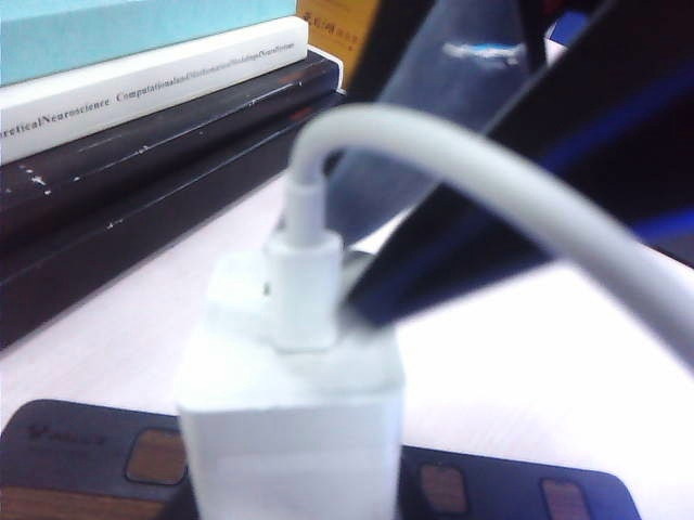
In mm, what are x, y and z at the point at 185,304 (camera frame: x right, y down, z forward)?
(-77, 20, 222)

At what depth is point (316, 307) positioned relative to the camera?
0.086 m

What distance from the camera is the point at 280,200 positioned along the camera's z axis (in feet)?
0.976

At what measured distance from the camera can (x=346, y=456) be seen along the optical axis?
8.7 centimetres

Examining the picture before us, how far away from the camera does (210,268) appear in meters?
0.243

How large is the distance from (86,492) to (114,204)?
0.412 ft

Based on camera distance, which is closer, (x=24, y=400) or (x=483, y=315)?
(x=24, y=400)

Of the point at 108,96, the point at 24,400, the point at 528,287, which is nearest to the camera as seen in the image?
the point at 24,400

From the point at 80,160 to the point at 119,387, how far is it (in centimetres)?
9.3

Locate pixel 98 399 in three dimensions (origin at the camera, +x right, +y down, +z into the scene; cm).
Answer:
(-9.4, 5.0, 18.1)

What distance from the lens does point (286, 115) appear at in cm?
31.3

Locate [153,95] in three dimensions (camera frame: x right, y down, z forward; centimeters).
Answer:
(-9.7, -7.9, 23.6)

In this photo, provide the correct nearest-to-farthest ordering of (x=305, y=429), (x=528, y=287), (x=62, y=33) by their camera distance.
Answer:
1. (x=305, y=429)
2. (x=62, y=33)
3. (x=528, y=287)

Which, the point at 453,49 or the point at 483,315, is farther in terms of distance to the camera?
the point at 483,315

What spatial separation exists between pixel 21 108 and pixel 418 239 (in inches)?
7.15

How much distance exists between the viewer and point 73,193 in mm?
196

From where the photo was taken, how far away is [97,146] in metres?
0.211

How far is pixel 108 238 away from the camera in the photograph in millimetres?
208

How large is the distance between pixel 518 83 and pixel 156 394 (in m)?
0.164

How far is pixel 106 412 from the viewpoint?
14.7cm

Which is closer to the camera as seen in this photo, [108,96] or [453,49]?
[453,49]

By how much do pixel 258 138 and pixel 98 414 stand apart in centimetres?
18.6
